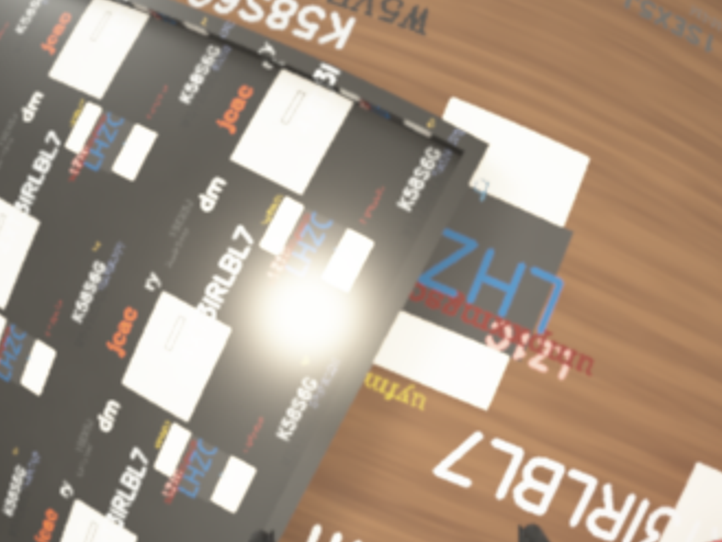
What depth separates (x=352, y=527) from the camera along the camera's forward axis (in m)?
0.220

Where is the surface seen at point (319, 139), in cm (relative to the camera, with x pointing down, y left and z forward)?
(-4.9, 1.5, 22.5)

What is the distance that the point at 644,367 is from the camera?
21.6 cm

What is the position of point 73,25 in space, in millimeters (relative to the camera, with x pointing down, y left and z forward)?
(-108, 122, 234)

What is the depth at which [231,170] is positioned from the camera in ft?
0.742

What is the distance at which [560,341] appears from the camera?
0.718 ft

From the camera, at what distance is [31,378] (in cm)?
22.8

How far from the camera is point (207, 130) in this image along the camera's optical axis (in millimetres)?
228

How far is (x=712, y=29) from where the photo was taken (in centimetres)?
22.1

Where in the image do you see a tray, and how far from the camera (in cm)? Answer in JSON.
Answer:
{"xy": [91, 306], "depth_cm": 22.7}

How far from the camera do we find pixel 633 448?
8.46 inches
